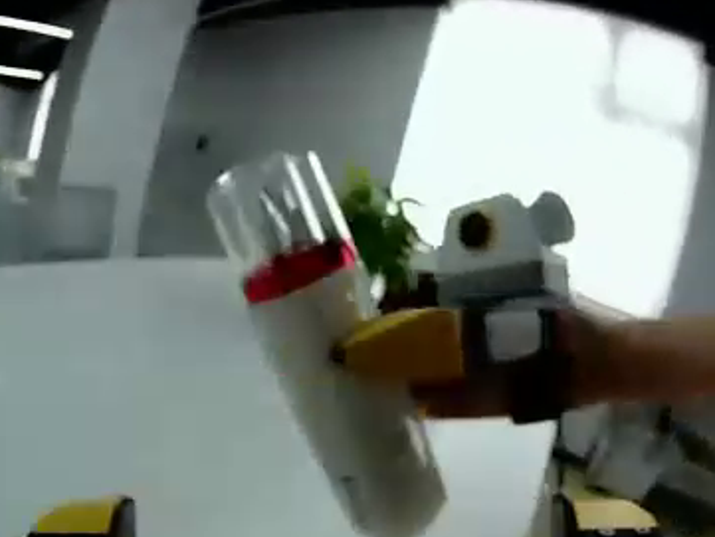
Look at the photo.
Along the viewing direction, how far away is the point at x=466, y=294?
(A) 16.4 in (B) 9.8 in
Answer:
(B) 9.8 in
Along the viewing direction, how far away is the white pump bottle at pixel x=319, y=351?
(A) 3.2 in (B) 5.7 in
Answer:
(B) 5.7 in
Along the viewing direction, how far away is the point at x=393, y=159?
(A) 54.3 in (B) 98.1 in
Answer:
(B) 98.1 in
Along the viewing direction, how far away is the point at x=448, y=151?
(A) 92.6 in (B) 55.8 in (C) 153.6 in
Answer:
(A) 92.6 in
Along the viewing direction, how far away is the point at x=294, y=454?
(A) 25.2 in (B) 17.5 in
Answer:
(B) 17.5 in
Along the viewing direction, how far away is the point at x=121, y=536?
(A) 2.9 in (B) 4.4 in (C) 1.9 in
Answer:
(A) 2.9 in
